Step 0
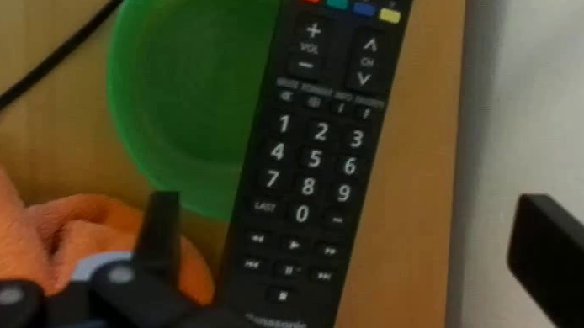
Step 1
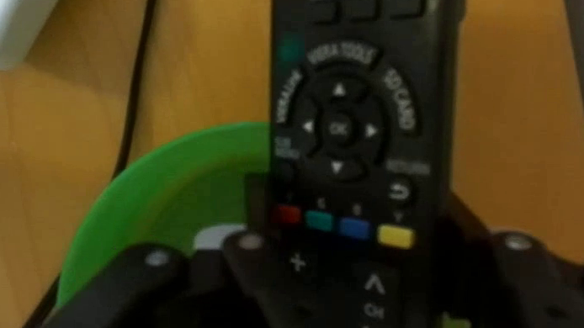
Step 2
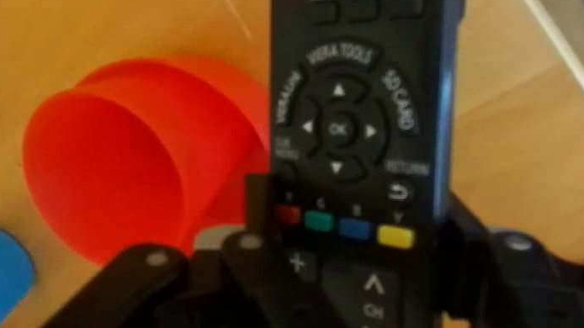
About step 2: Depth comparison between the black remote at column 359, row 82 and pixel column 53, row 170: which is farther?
Pixel column 53, row 170 is farther.

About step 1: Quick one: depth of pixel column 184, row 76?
Estimated at 21.7cm.

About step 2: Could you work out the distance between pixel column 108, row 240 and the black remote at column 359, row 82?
About 15.3cm.

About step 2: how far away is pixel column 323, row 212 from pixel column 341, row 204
About 0.5cm.

